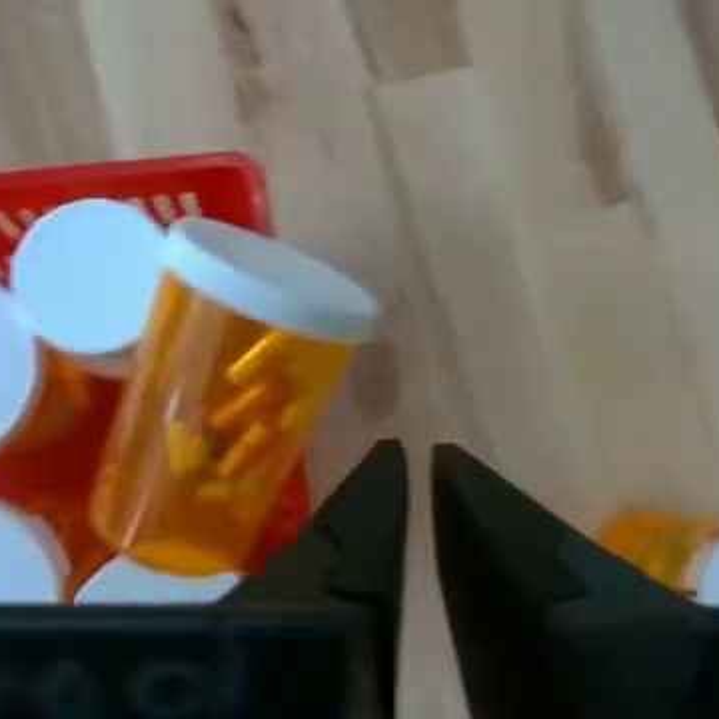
Question: On the wrist camera, does the arm need to shift up or down to be pointed dead at the red basket at <22, 190>? Answer in JSON.
Answer: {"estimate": "up"}

Question: How far is the red basket at <22, 190> laterally from where the fingertips are in mm? Answer in JSON. Use signs: + is right.
Answer: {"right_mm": -97}

Question: Depth estimate for the red basket at <22, 190>, please. In mm, please. Answer in JSON.
Answer: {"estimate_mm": 162}

